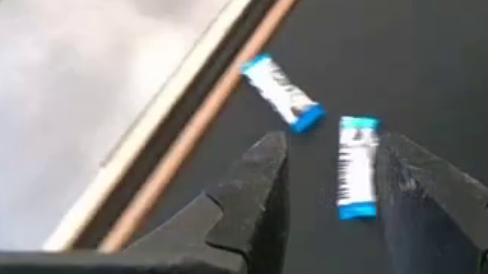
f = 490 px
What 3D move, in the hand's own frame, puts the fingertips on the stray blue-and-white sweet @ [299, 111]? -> left: 0.7 centimetres, down: 13.8 centimetres, forward: 32.9 centimetres
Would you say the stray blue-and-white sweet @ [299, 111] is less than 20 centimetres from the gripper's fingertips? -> no
